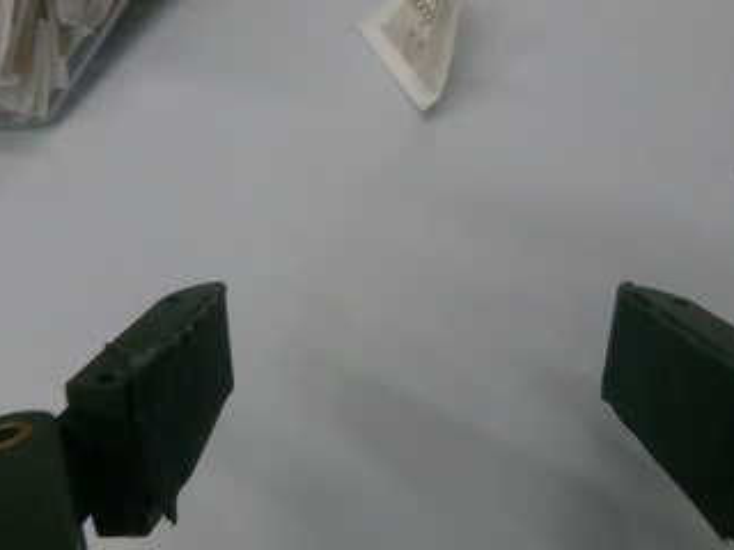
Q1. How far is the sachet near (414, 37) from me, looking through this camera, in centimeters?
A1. around 18.5 centimeters

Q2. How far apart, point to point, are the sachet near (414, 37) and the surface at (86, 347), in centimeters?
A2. around 15.5 centimeters

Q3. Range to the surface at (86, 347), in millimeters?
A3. around 151 millimeters

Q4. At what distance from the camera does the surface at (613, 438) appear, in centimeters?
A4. around 11.0 centimeters

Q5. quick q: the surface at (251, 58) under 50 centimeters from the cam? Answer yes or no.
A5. yes

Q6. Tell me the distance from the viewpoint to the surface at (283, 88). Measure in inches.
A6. around 7.7 inches

